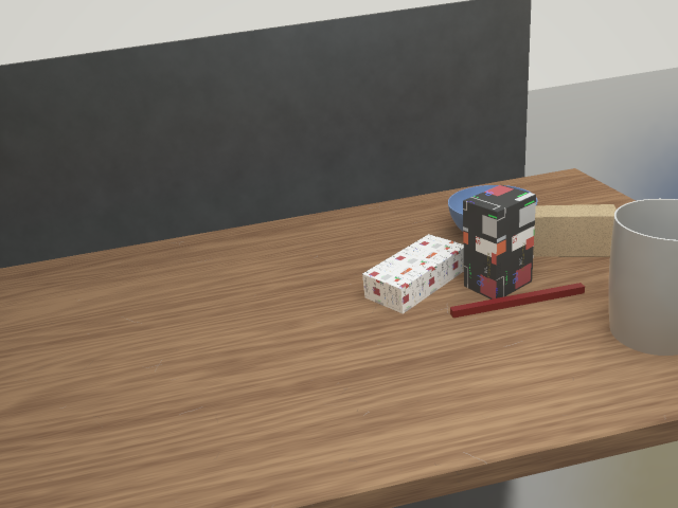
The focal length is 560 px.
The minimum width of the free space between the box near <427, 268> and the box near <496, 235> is 0.9 inches.
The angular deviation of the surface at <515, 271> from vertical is 0°.
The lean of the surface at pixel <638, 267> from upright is 1°.
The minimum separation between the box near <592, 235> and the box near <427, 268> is 3.7 inches.
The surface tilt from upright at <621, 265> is 2°.
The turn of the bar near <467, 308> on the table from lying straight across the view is 9°.
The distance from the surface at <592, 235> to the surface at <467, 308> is 8.5 inches.
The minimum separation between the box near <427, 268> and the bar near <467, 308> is 1.8 inches.
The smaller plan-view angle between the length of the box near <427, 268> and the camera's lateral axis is 44°.
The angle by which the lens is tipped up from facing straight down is 63°.
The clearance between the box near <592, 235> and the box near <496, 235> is 2.1 inches.
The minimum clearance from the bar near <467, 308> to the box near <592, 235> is 3.3 inches.
